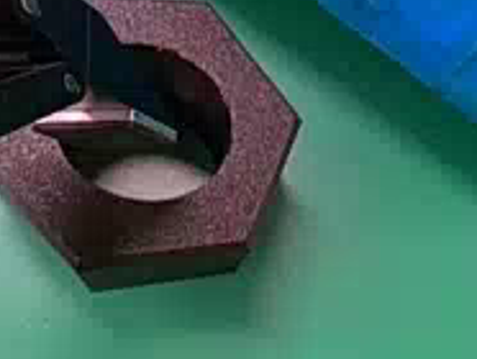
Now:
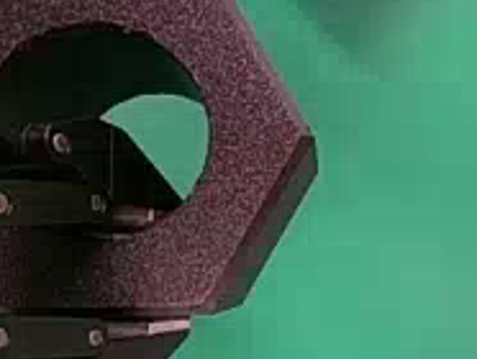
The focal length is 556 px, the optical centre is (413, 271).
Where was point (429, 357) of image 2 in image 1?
out of view
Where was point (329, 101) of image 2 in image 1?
out of view
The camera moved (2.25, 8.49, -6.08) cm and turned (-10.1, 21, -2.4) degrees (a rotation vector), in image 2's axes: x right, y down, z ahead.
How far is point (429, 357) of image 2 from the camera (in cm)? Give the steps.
Match in image 1: out of view, so can't triangulate
Depth ≈ 42.0 cm
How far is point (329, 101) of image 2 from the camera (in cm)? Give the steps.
Match in image 1: out of view, so can't triangulate
Depth ≈ 35.2 cm
